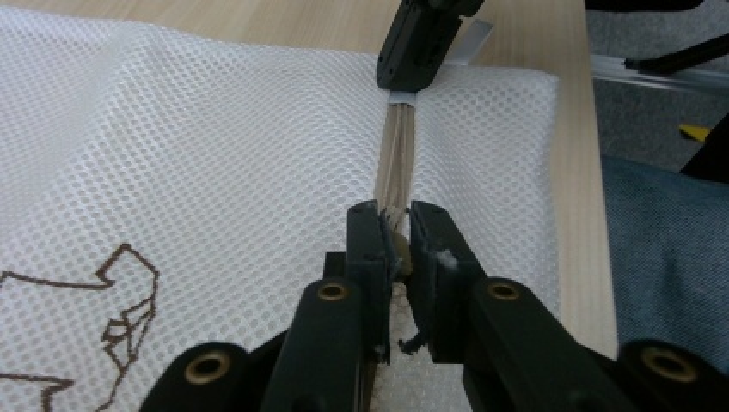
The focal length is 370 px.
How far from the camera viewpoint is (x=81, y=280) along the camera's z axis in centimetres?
13.4

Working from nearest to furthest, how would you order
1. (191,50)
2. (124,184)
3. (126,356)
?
(126,356), (124,184), (191,50)

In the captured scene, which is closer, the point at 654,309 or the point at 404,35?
the point at 404,35

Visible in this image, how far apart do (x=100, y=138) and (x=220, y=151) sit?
53 millimetres

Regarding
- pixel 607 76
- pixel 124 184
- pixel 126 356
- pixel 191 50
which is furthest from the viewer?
pixel 607 76

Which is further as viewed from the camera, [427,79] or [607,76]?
[607,76]

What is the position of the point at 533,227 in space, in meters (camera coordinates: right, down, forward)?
(0.067, 0.009, 0.145)

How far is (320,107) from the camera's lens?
6.84 inches

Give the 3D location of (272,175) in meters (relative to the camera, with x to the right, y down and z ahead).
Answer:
(-0.038, -0.012, 0.158)

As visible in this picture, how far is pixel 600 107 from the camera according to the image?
106.2 cm

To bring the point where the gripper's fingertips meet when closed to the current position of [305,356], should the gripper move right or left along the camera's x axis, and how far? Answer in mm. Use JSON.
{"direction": "left", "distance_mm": 19}

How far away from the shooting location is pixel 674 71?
3.564ft

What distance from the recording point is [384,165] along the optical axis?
0.161 m

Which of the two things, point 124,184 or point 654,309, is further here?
point 654,309

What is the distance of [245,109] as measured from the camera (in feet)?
0.573

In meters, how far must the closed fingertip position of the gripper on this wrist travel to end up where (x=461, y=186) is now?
0.052

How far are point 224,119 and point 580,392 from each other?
0.167 metres

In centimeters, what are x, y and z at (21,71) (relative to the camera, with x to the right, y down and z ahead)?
(-16.9, -6.7, 18.3)

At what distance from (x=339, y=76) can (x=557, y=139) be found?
0.109 metres

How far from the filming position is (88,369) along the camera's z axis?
0.121 metres

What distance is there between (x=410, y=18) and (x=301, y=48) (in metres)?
0.065

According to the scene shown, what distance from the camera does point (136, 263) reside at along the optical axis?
5.45 inches

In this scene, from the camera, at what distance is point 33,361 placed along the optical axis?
12.1cm

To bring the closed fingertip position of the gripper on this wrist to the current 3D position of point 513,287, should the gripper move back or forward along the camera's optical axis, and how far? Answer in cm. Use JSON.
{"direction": "back", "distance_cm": 4.2}

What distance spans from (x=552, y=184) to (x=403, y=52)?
0.087m

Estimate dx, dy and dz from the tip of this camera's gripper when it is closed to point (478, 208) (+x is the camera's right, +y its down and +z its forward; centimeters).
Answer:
(3.6, -0.5, 3.7)

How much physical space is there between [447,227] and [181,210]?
0.111 meters
